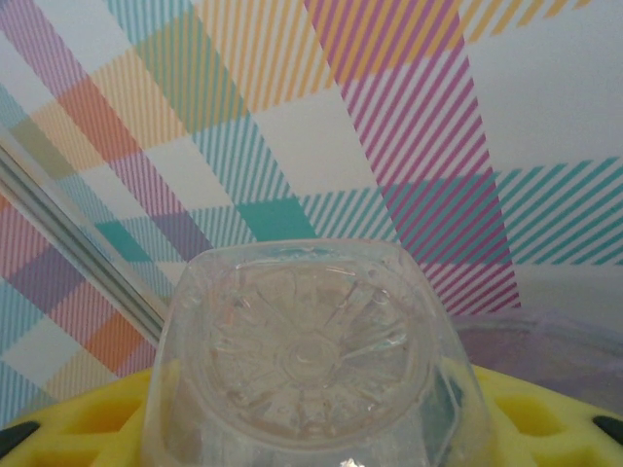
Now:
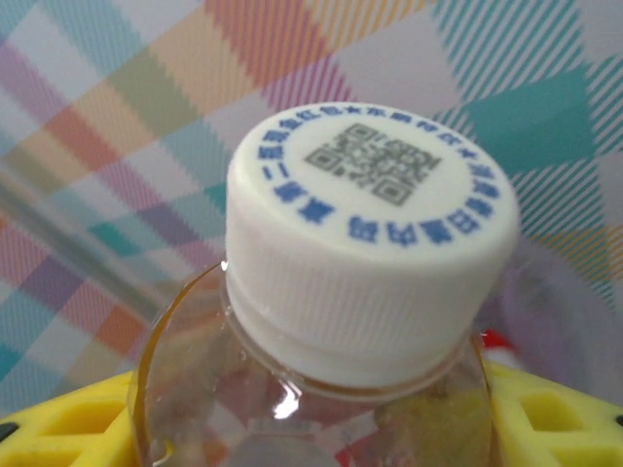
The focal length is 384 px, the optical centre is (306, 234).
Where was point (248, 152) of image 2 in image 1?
moved
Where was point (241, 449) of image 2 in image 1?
out of view
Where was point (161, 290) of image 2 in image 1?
[168, 303]
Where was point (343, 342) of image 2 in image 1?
out of view
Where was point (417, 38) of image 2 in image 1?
out of view
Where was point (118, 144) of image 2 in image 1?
[140, 134]
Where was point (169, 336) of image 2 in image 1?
moved
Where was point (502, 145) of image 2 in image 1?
out of view
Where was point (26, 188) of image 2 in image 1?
[34, 168]
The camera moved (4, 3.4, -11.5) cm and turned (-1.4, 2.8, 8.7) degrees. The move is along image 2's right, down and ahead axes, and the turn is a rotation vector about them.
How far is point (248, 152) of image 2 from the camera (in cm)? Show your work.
Match in image 1: it moved, so can't triangulate
Depth: about 6.4 cm
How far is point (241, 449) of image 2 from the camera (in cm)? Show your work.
Match in image 1: out of view, so can't triangulate
Depth: about 6.0 cm
